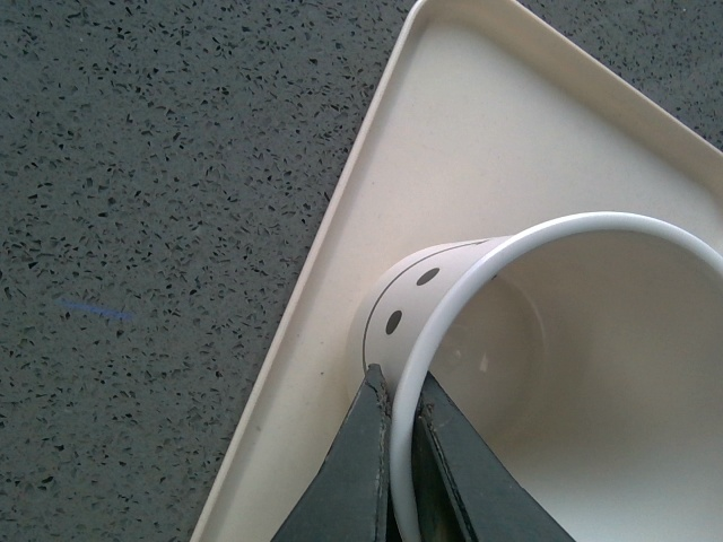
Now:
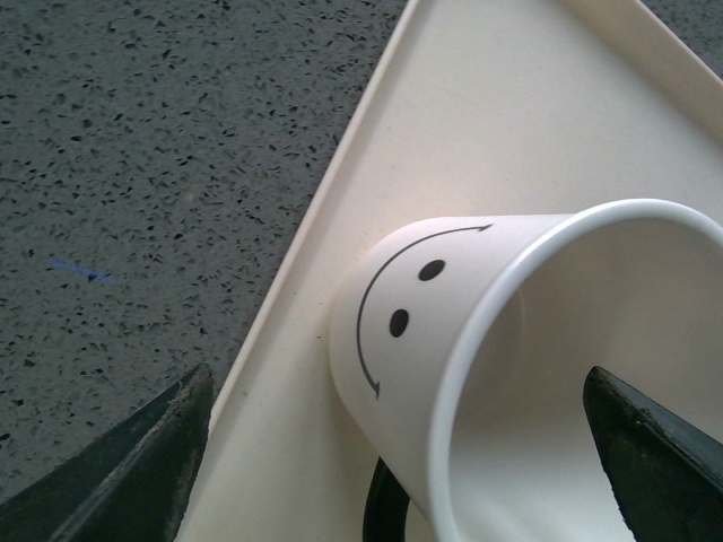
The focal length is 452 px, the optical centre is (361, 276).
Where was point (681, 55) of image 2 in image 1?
[633, 97]
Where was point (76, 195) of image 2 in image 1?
[104, 263]
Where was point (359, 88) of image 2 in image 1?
[345, 150]
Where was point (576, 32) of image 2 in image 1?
[537, 83]
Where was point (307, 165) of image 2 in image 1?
[303, 221]
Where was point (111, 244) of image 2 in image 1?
[135, 303]
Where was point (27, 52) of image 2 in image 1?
[61, 146]
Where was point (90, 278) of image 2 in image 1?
[118, 334]
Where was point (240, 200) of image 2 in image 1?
[245, 256]
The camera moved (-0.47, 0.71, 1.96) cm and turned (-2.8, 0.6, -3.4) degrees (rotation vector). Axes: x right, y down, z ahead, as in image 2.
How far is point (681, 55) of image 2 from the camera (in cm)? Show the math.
Match in image 1: (633, 97)
Lens distortion: small
With the camera's turn undone = (633, 97) rotated by (2.8, -0.6, 3.4) degrees = (643, 89)
Parallax in x = 643 - 681 = -38 px
Pixels from centre = 643 - 361 = 282 px
Depth = (focal length * move right - pixels from centre * move ahead) / parallax = (452 * (-0.47) - 282 * 1.96) / (-38) = (-212.44 - 552.72) / (-38) = -765.16 / (-38) = 20.1 cm
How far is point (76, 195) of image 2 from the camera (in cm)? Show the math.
Match in image 1: (104, 263)
Lens distortion: small
With the camera's turn undone = (104, 263) rotated by (2.8, -0.6, 3.4) degrees = (99, 225)
Parallax in y = 225 - 195 = 30 px
Pixels from centre = 225 - 276 = -51 px
Depth = (focal length * move down - pixels from centre * move ahead) / parallax = (452 * 0.71 - (-51) * 1.96) / 30 = (320.92 - (-99.96)) / 30 = 420.88 / 30 = 14.0 cm
